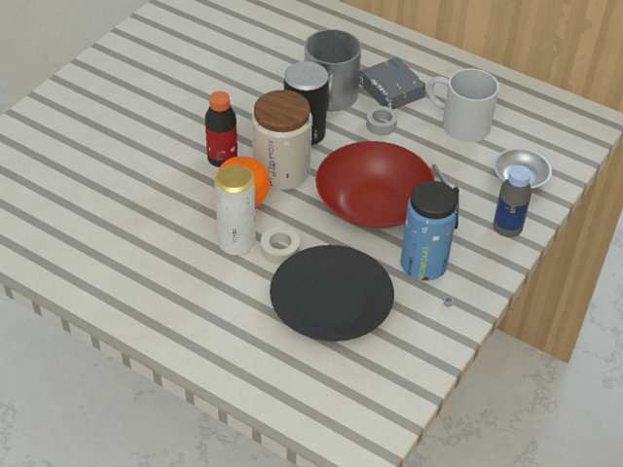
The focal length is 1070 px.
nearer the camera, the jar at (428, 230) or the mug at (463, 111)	jar
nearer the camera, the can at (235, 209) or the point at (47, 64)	can at (235, 209)
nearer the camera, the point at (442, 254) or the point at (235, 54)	point at (442, 254)
